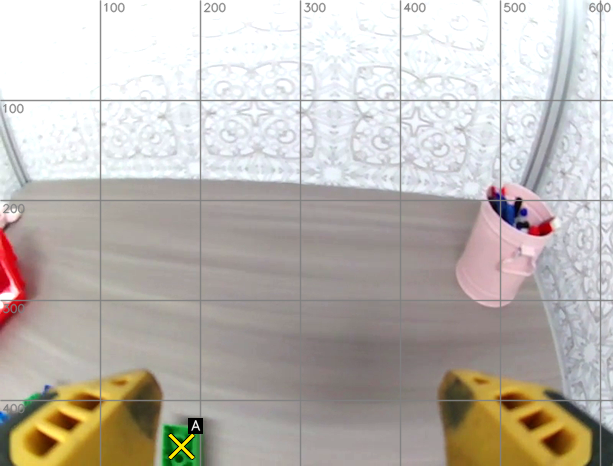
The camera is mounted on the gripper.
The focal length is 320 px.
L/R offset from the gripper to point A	105 millimeters to the left.
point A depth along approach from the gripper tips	44 millimeters.
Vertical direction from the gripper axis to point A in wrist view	Down.
